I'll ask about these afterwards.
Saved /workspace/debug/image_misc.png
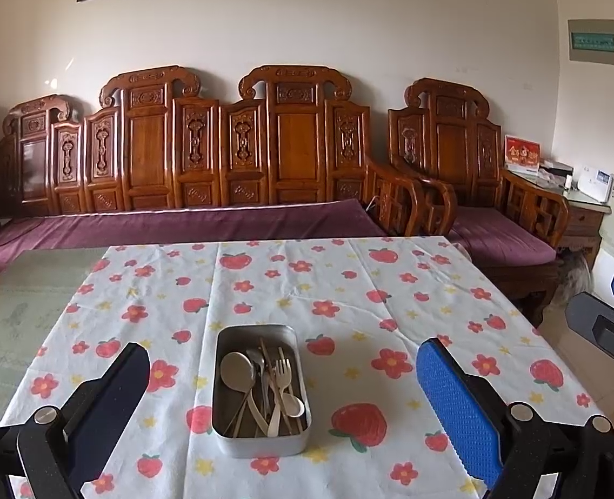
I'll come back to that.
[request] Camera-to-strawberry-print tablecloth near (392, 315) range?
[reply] 0.644 m
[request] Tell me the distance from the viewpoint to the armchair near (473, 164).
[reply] 1.599 m
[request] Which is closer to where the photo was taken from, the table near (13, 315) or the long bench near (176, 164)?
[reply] the table
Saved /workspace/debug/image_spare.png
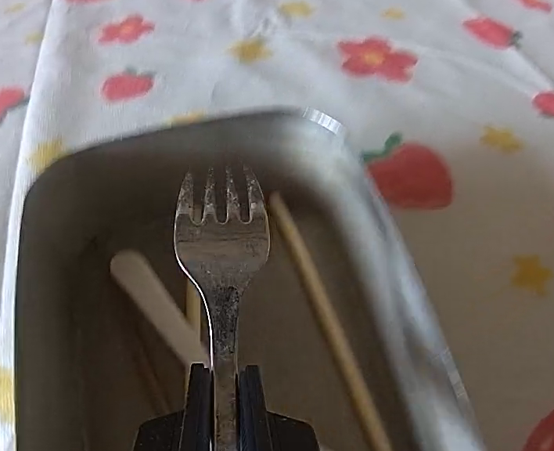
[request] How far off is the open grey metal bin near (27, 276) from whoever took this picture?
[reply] 0.144 m
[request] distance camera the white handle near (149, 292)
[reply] 0.183 m
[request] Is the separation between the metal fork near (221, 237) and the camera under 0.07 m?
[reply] no
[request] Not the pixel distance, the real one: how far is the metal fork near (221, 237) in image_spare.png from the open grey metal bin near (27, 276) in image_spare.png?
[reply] 0.068 m
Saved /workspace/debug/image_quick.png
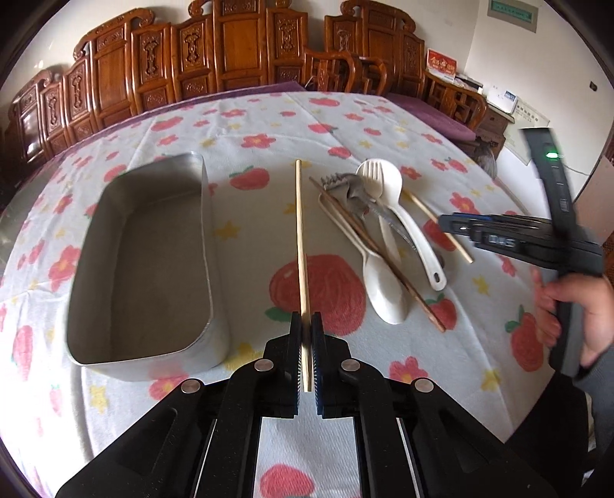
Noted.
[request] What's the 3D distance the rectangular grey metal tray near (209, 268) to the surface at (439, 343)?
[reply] 0.188 m
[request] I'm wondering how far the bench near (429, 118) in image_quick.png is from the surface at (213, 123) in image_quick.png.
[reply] 0.933 m
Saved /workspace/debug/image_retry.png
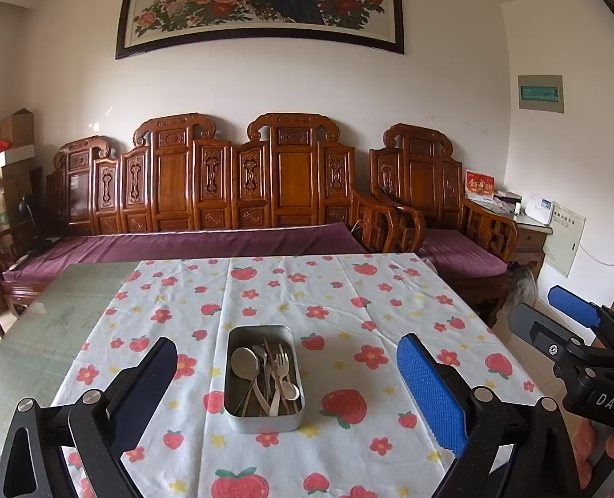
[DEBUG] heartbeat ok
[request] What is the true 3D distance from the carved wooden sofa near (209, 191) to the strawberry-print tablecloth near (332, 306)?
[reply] 1.097 m
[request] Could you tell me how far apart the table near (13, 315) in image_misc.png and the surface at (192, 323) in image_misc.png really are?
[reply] 0.462 m
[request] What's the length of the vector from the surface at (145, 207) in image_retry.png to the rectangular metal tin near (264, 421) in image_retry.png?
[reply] 1.482 m
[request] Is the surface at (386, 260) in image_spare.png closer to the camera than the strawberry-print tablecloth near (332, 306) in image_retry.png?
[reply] yes
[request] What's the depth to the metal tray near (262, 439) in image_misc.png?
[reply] 0.339 m
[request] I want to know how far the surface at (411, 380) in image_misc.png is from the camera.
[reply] 0.492 m
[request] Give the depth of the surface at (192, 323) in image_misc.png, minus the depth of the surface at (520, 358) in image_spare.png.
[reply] 0.415 m
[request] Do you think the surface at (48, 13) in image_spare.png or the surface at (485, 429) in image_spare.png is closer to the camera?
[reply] the surface at (485, 429) in image_spare.png
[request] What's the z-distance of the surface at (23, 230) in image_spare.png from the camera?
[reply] 0.149 m
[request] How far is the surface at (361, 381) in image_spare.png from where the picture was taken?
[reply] 0.170 m
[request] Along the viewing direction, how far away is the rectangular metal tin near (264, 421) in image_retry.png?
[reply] 0.334 m
